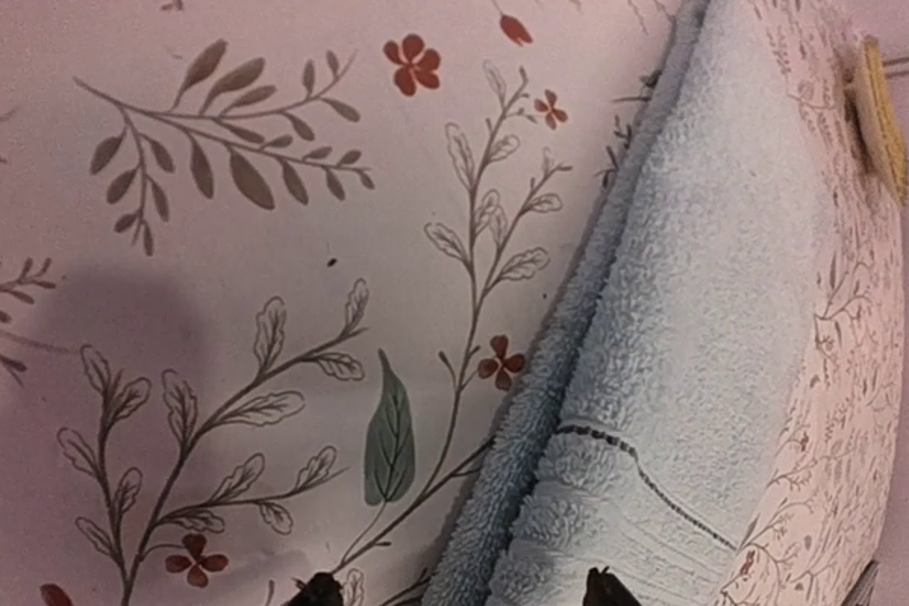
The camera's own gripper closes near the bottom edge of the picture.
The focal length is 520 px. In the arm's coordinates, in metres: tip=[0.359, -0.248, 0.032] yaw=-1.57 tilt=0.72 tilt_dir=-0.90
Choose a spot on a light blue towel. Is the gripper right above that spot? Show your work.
Light blue towel: at (635, 455)
Going straight down, the gripper lands at: (398, 550)
Offset right in the image ≈ 0.063 m
Offset up in the image ≈ 0.018 m
Image right, in the arm's axes = (cos(yaw), sin(yaw)) = (cos(-1.57), sin(-1.57)) = (0.001, -1.000)
Image up, in the arm's axes = (-sin(yaw), cos(yaw)) = (1.000, 0.001)
Move = offset right × image right + offset up × image up = 0.063 × (0.001, -1.000) + 0.018 × (1.000, 0.001) = (0.018, -0.063) m
Target = tip + move = (0.359, -0.248) + (0.018, -0.063) = (0.377, -0.311) m
Distance to move = √(0.018² + (-0.063)²) = 0.066 m
Lined up (within 0.02 m)? 0.066 ≥ 0.02, so no
